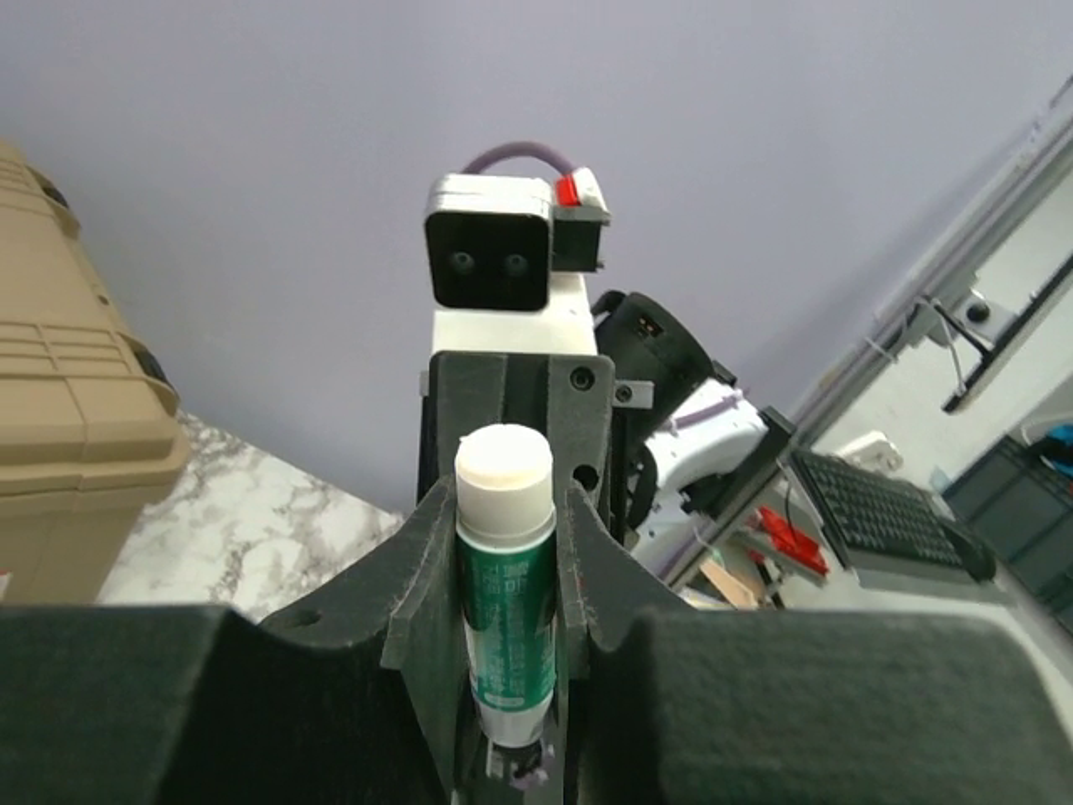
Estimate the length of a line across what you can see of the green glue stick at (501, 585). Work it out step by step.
True size ~ 1.2 cm
Edges: (461, 587), (553, 584)
Size in pixels = sqrt((553 - 461)**2 + (587 - 584)**2) = 92 px
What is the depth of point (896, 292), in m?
0.755
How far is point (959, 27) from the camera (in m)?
0.636
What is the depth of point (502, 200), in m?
0.213
